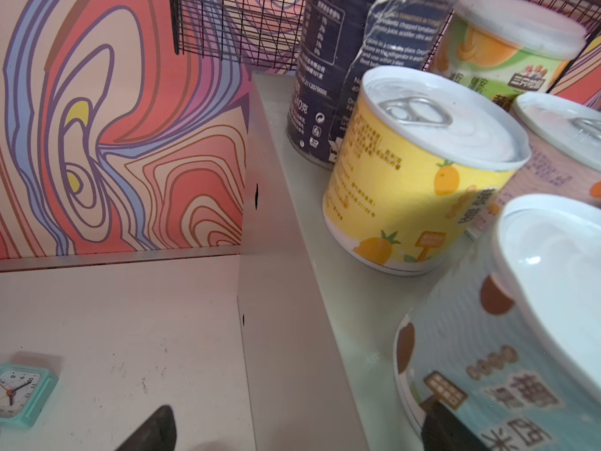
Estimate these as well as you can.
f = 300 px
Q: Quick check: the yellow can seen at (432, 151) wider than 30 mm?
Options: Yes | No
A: Yes
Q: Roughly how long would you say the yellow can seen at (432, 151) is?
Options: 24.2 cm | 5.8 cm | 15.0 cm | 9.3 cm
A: 9.3 cm
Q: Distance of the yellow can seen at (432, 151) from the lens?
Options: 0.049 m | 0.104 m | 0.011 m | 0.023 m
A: 0.104 m
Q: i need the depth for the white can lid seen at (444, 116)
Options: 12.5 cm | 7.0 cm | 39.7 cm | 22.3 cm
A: 12.5 cm
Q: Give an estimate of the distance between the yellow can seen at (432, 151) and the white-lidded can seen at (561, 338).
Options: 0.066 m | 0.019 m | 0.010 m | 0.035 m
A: 0.066 m
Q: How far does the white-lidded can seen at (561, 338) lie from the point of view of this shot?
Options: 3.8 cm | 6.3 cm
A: 6.3 cm
